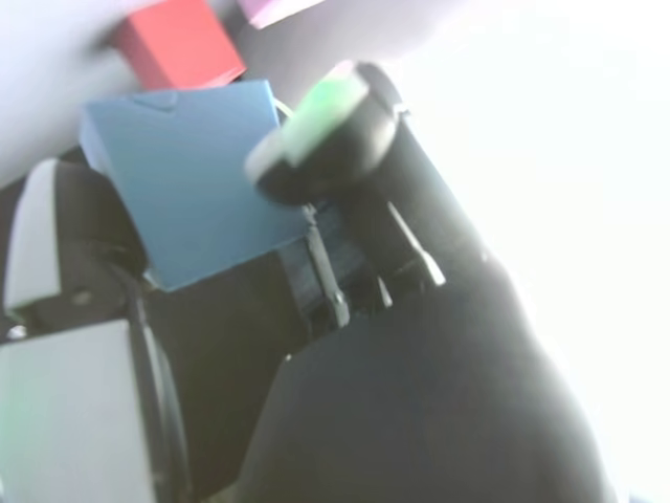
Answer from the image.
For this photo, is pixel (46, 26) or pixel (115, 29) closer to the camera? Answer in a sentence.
Of pixel (46, 26) and pixel (115, 29), the shallower in depth is pixel (46, 26).
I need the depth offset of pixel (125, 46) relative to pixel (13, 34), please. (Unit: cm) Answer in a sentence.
How much farther pixel (125, 46) is than pixel (13, 34) from the camera: 8.1 centimeters.
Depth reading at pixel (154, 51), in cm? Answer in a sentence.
Pixel (154, 51) has a depth from the camera of 24.5 centimeters.
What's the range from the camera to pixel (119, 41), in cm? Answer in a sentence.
From the lens, pixel (119, 41) is about 26.3 centimeters away.
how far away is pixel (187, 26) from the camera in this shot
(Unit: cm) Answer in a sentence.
The scene depth at pixel (187, 26) is 25.9 centimeters.
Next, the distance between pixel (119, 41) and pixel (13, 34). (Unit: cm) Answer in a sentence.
The real-world distance between pixel (119, 41) and pixel (13, 34) is approximately 9.5 centimeters.
